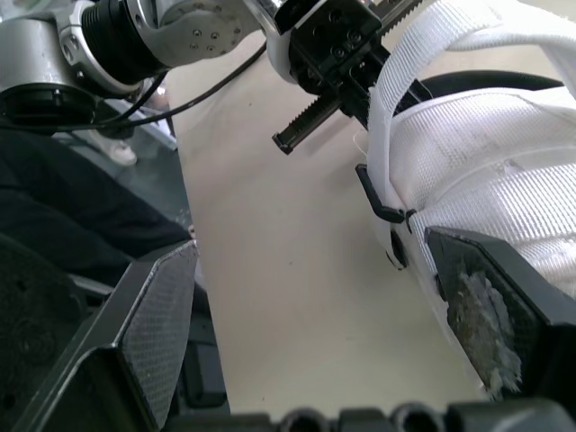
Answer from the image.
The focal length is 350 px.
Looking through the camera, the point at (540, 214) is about 10 cm away.
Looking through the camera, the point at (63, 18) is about 23 cm away.
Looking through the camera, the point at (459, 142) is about 12 cm away.
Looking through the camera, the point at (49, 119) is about 25 cm away.
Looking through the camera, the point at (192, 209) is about 27 cm away.
